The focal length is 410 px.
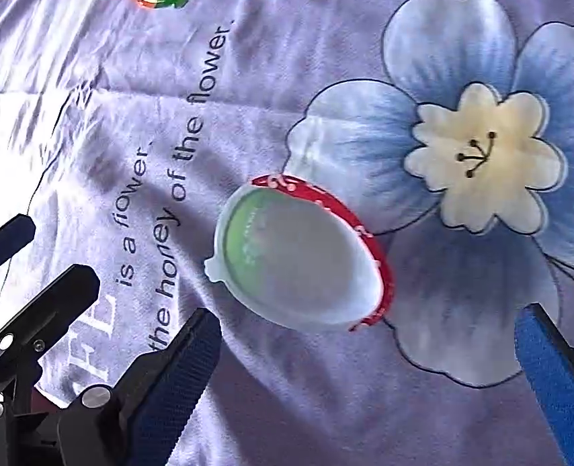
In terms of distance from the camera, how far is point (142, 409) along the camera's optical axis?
78 millimetres

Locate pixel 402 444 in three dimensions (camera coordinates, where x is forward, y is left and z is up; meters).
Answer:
(0.155, -0.045, -0.091)

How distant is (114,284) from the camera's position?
0.224m

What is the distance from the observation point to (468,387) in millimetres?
146

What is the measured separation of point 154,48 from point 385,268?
0.189 meters

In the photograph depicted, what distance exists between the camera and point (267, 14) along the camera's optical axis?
0.196m

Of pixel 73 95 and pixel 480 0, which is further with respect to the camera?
pixel 73 95

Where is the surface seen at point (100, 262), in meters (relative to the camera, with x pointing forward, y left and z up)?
(0.230, 0.113, -0.019)

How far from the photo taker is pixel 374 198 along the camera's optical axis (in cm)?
16.6

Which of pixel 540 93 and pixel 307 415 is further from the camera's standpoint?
pixel 307 415

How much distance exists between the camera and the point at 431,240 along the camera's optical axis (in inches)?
6.17

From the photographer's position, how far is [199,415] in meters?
0.192

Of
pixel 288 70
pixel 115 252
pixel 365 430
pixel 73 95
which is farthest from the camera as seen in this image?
pixel 73 95

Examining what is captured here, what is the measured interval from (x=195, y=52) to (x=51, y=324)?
15.6 centimetres

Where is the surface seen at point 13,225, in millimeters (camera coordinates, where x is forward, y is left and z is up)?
(210, 166, 1)

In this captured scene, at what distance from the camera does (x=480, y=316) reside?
5.75 inches

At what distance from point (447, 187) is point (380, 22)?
84 millimetres

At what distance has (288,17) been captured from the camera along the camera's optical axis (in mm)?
191

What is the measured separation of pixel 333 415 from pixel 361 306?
5.6cm

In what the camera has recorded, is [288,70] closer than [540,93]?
No

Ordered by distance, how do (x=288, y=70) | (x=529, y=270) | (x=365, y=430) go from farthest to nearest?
(x=288, y=70)
(x=365, y=430)
(x=529, y=270)

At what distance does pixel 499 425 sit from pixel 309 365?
8.4 centimetres

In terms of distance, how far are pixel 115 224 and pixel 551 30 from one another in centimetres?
24.3
